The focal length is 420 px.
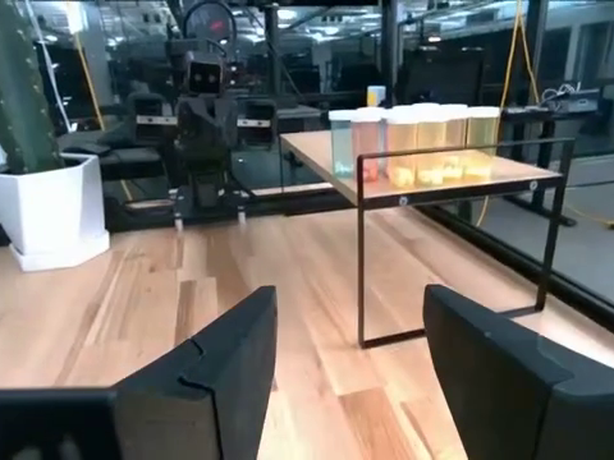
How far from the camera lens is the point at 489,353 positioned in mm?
72

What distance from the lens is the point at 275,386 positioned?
0.34m

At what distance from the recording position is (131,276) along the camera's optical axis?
0.55 meters

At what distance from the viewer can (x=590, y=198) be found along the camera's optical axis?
3.29 meters

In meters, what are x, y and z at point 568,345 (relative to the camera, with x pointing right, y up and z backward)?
(0.239, -0.106, -0.369)

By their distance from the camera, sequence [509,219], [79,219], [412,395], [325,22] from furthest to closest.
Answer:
[325,22] > [509,219] > [79,219] > [412,395]

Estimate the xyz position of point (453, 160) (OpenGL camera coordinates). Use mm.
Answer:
(125, 60, -351)

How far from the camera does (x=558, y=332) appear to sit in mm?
388

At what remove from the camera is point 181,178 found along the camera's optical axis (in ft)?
2.39

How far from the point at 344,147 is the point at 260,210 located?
0.38 m

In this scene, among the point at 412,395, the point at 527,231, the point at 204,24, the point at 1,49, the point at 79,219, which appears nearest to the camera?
the point at 412,395

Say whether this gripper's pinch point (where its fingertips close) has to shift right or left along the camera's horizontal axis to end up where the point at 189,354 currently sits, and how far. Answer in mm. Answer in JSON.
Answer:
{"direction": "left", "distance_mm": 33}

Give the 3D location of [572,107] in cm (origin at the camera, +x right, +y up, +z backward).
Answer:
(168.4, 77.5, -256.6)

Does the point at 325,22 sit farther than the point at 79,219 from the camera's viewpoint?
Yes

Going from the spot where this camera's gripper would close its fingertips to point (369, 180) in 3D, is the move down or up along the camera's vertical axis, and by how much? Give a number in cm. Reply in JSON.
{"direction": "up", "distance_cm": 6.1}

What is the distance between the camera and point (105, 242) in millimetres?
634

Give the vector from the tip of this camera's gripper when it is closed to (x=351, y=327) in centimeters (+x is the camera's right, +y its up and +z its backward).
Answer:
(3.1, -8.0, -30.7)

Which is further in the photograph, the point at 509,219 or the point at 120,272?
the point at 509,219

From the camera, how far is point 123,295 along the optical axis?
0.50 meters

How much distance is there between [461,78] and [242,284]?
2.20 meters

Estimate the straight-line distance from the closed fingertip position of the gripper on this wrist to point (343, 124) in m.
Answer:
0.30

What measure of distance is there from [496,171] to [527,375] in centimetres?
35.9

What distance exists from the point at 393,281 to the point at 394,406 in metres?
0.20

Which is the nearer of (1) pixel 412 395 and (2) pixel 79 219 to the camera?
(1) pixel 412 395

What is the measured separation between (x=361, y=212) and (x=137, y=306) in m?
0.29

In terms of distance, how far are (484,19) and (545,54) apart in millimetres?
917

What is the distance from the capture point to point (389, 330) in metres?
0.41
